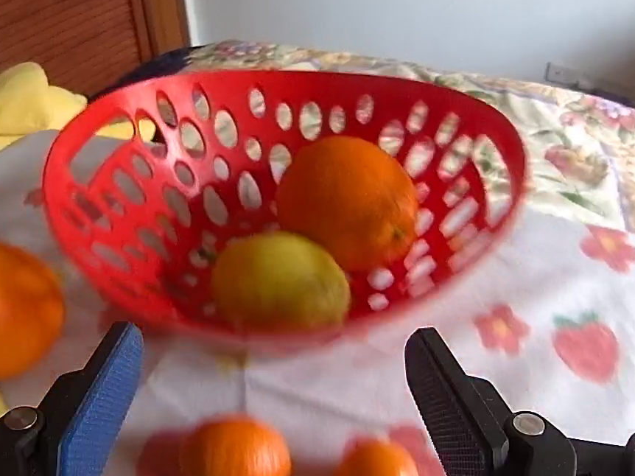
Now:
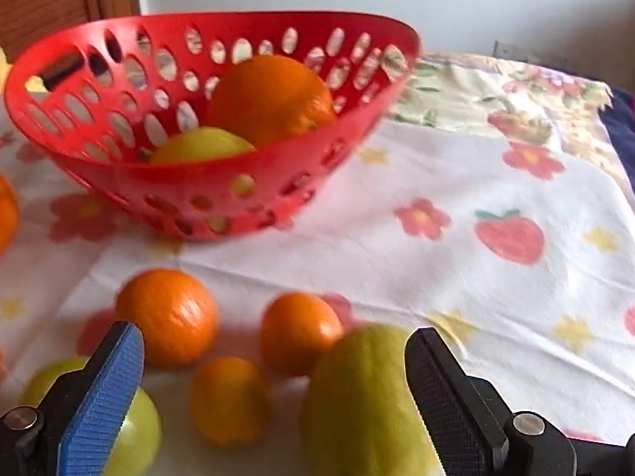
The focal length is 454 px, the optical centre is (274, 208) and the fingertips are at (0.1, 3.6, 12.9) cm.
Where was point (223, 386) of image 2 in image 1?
out of view
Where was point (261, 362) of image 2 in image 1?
out of view
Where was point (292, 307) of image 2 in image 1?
[370, 456]
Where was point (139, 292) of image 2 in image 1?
[211, 441]
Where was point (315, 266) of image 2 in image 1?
[391, 389]
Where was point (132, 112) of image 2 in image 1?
[189, 185]
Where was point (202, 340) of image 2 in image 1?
out of view
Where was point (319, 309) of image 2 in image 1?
[398, 459]
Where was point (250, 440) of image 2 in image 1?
out of view
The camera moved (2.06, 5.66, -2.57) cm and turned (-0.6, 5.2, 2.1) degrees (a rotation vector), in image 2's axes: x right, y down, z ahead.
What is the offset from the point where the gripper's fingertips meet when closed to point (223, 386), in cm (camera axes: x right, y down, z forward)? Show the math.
Same point in image 1: out of view, so can't triangulate
Estimated depth ≈ 16.1 cm
Right of the camera ≈ -1.9 cm
Down from the camera ≈ 6.7 cm
From the fingertips = (right, down, depth) - fingertips = (-1.9, 6.7, 16.1) - (0.1, 3.6, 12.9) = (-2.0, 3.1, 3.2) cm
Between the fingers? no
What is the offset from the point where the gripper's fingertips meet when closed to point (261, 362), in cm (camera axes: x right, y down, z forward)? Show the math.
Same point in image 1: out of view, so can't triangulate
Estimated depth ≈ 19.9 cm
Right of the camera ≈ -0.6 cm
Down from the camera ≈ 7.0 cm
From the fingertips = (right, down, depth) - fingertips = (-0.6, 7.0, 19.9) - (0.1, 3.6, 12.9) = (-0.7, 3.4, 7.0) cm
Between the fingers? no
